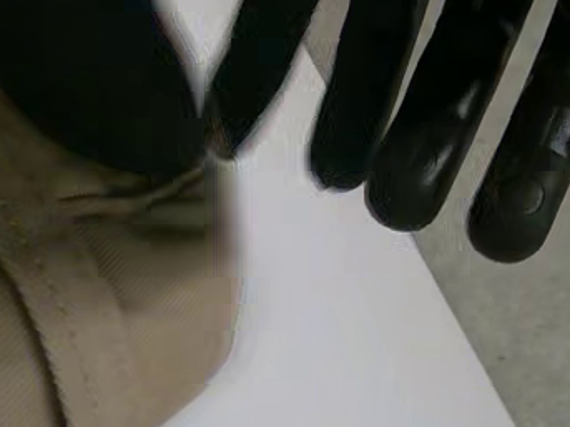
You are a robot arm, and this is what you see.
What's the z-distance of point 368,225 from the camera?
49.1 cm
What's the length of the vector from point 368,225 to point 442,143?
36.9 cm
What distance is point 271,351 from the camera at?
27.5 cm
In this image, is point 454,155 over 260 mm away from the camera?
no
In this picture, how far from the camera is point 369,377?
34.5 cm
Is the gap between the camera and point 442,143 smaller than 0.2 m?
yes
